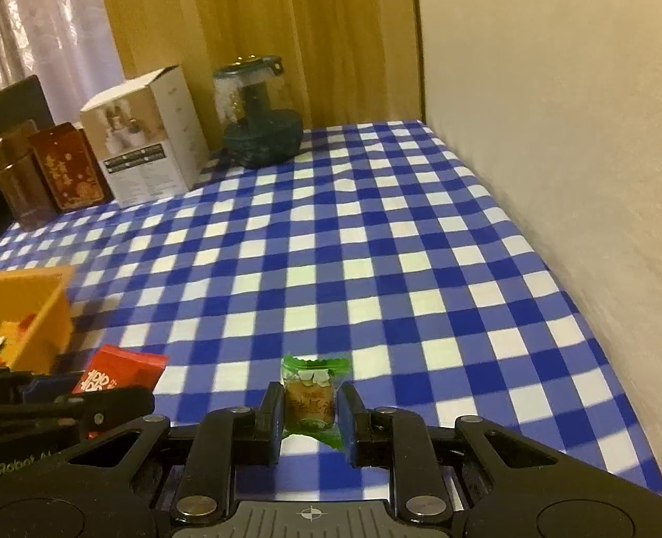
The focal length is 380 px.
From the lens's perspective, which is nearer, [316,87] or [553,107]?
[553,107]

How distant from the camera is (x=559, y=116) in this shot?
281 millimetres

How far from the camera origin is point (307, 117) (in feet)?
2.163

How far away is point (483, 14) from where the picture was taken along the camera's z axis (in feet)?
1.161

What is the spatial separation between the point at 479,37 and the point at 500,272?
28.2 centimetres

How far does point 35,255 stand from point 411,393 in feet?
1.972

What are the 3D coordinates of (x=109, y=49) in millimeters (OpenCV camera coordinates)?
(-848, -889, 1182)

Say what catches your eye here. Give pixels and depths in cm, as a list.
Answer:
- green-wrapped candy (311,392): 14.1 cm

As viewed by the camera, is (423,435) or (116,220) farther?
(116,220)

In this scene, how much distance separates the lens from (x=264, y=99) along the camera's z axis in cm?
51.2

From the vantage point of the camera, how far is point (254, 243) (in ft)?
1.412

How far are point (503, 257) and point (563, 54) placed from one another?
20.3 cm

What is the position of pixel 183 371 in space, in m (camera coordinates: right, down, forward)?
(-0.122, 0.084, 0.302)

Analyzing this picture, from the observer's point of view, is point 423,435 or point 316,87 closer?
point 423,435

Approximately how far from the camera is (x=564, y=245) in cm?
31.7

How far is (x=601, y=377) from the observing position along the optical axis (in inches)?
9.40

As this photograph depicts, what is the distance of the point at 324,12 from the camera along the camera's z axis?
1.772ft

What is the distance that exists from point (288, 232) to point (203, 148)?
0.312 meters
